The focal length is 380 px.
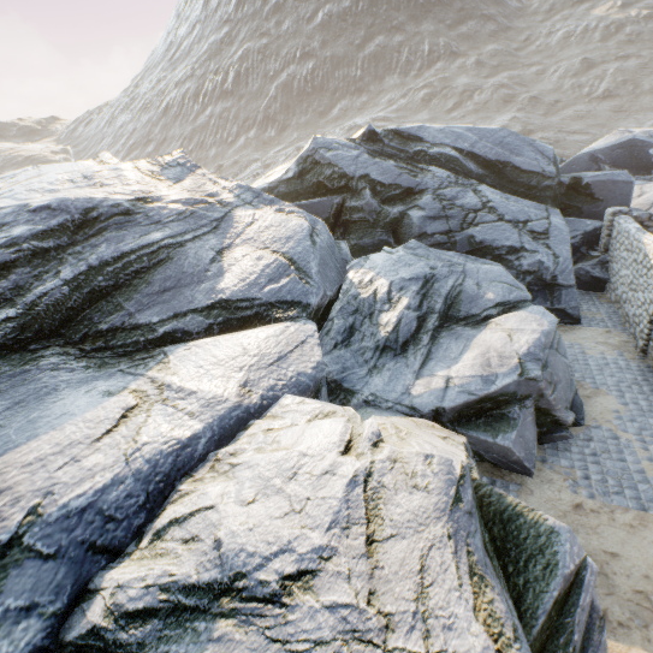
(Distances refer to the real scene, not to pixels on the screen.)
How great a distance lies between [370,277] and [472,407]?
4976 millimetres

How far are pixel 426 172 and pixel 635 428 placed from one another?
11.8m

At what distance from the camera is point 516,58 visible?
67881 millimetres

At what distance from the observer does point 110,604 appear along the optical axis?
13.5 ft

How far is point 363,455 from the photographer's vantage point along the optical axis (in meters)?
4.69

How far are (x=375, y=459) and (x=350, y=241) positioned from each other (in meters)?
13.2

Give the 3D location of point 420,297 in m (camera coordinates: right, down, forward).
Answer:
(2.55, -0.82, 10.72)

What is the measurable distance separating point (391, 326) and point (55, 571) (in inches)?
315

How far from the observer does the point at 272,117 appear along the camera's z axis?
241 ft

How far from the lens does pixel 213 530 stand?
4.36m

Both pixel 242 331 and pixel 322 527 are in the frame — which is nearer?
pixel 322 527

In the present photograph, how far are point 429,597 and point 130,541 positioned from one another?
3.69 m

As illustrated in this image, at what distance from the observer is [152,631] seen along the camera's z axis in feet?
12.7

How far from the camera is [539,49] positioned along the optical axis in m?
68.6

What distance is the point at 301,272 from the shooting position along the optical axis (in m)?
9.83

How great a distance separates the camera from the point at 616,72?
2125 inches

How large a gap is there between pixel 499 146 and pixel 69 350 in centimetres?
1937

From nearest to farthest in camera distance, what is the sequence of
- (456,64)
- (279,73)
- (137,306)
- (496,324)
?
(137,306), (496,324), (456,64), (279,73)

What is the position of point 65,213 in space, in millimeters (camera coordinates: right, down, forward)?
(-6804, -2952, 9529)

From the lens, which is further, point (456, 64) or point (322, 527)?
point (456, 64)

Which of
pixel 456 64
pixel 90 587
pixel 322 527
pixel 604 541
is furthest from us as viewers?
pixel 456 64

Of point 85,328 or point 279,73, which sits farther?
point 279,73

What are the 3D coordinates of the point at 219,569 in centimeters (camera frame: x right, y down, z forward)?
(-110, 246, 395)
